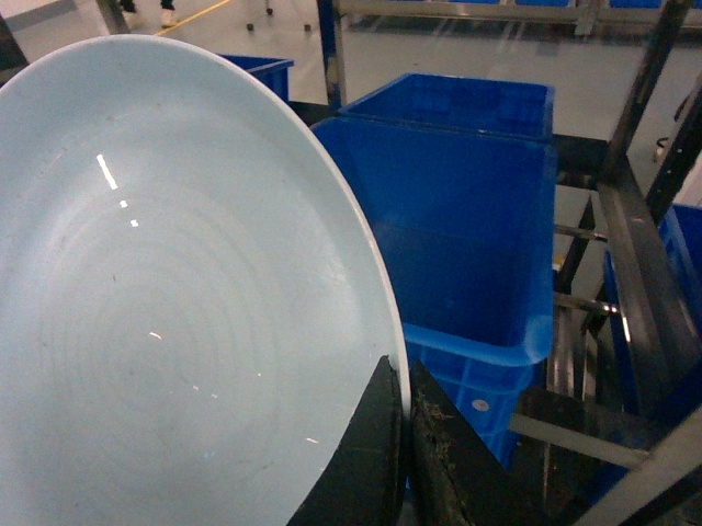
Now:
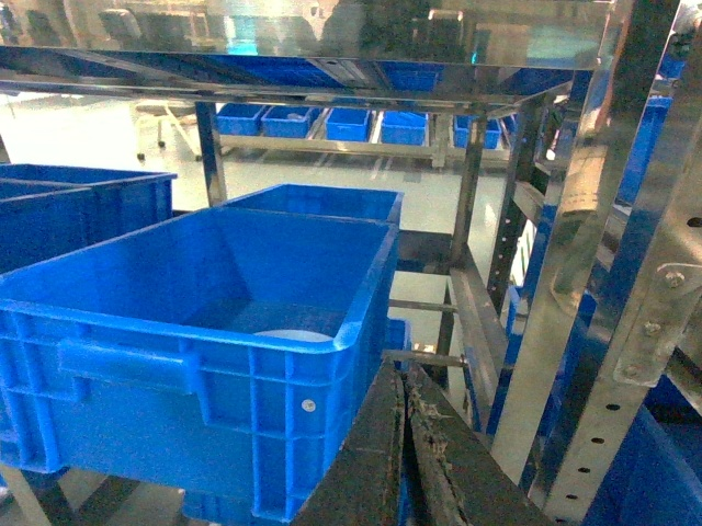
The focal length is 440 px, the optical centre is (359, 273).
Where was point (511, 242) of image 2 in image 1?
[687, 156]
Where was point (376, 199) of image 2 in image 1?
[518, 95]
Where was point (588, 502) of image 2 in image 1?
out of view
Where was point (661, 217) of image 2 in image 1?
out of view
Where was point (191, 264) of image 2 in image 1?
hidden
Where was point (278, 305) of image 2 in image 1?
[407, 225]
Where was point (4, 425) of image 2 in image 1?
hidden
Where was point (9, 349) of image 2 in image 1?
hidden
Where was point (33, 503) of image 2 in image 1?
hidden
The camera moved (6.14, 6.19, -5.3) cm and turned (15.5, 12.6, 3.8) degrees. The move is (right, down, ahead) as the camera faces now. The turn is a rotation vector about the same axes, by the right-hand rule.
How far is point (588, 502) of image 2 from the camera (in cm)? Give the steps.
Same point in image 1: out of view, so can't triangulate
Depth ≈ 51.0 cm
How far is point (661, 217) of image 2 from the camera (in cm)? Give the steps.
Same point in image 1: out of view, so can't triangulate
Depth ≈ 33.0 cm
